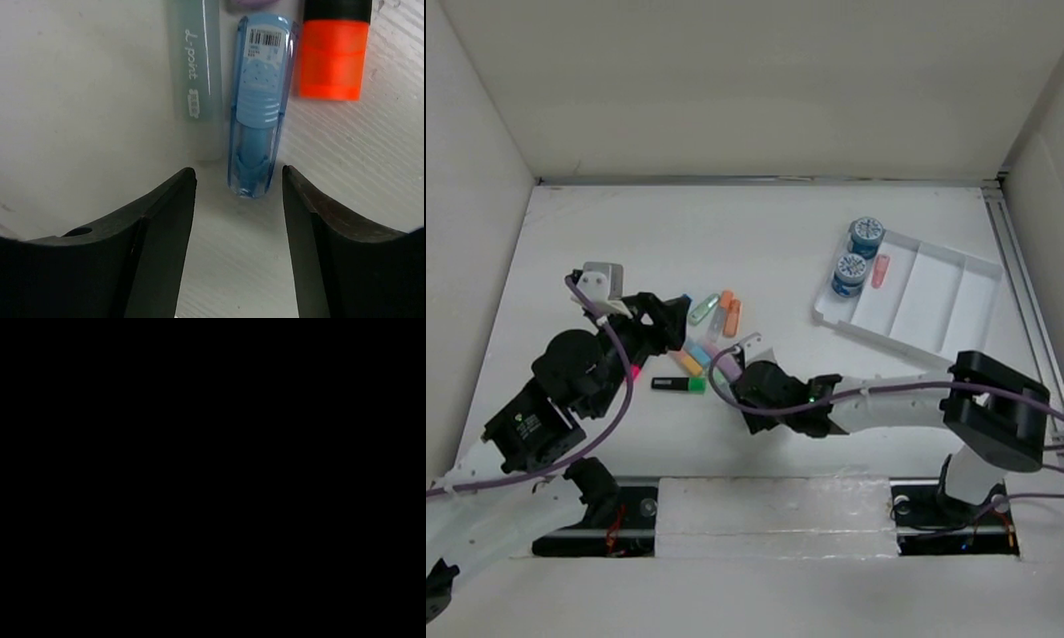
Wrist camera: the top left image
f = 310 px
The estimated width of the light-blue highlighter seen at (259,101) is 25 mm.
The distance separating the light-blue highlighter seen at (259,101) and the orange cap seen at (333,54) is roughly 36 mm.
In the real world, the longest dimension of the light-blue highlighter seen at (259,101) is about 83 mm.
